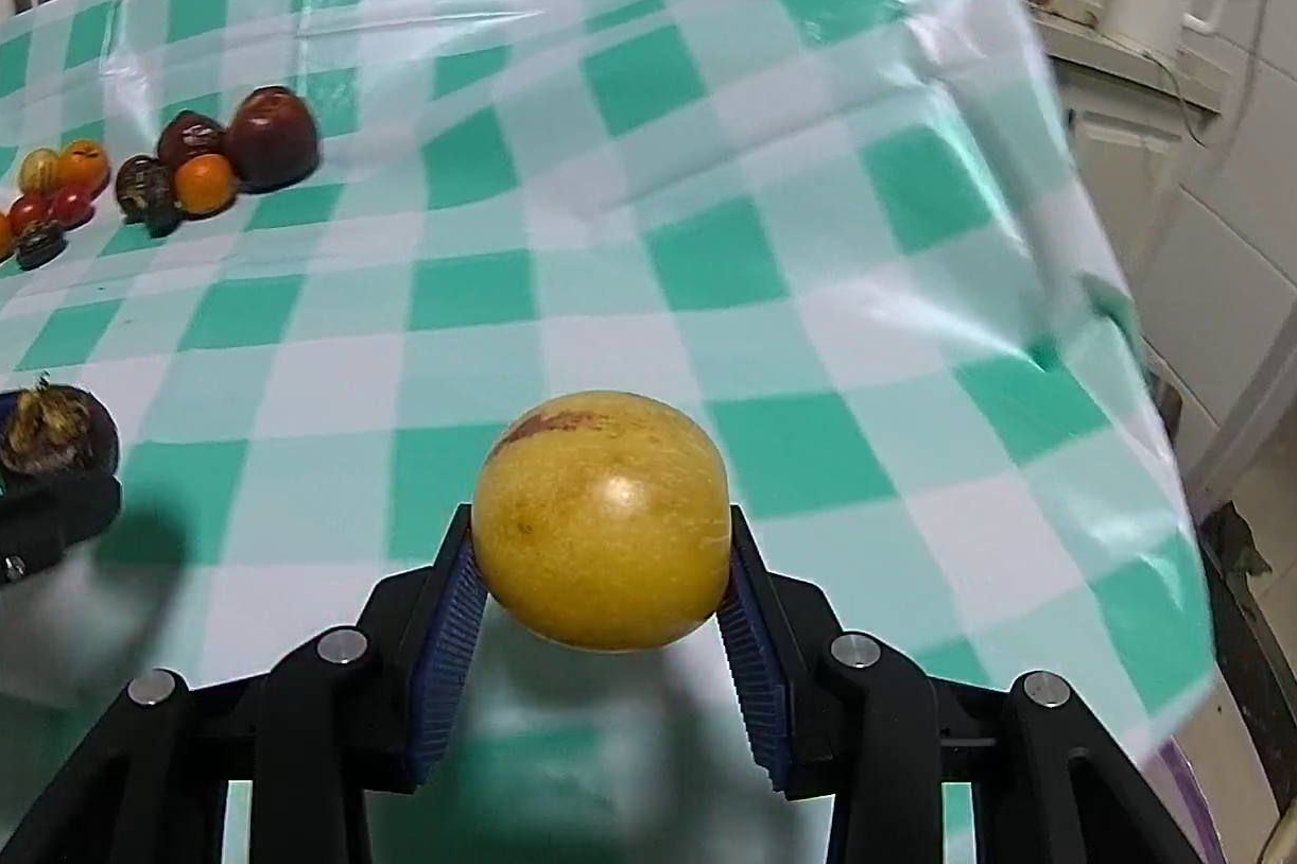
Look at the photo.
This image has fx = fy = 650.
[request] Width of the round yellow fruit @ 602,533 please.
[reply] 4.0 cm
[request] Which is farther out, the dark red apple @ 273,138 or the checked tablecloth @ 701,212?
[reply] The dark red apple
